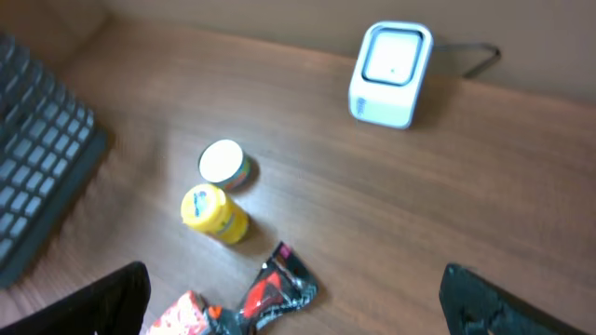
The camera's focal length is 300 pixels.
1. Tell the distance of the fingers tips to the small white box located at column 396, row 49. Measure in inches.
15.7
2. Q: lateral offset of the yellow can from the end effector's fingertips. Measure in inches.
left 3.8
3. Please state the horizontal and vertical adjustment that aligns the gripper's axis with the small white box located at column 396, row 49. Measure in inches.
right 5.4; up 1.8
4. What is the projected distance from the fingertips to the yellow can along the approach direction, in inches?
8.7
